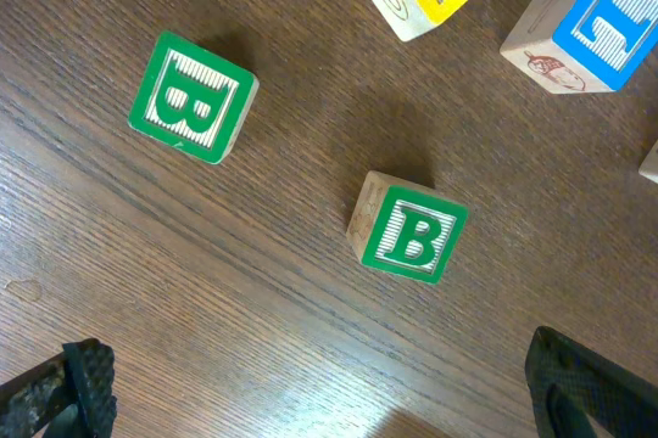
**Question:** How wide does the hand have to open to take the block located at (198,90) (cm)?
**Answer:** I'd say 3.2 cm.

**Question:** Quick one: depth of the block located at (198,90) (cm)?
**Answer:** The depth is 12.0 cm.

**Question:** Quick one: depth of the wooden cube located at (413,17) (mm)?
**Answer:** 127 mm.

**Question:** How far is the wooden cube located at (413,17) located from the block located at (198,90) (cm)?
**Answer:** Around 7.3 cm, point to point.

